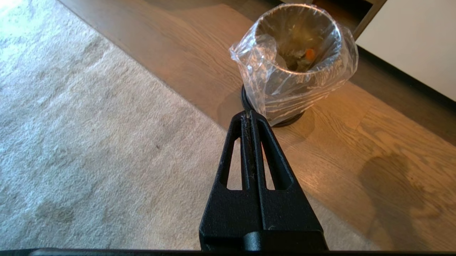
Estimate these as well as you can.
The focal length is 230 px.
The trash bin measures 26.9 cm across.
Seen from the camera, the trash bin lies at a depth of 51.5 cm.
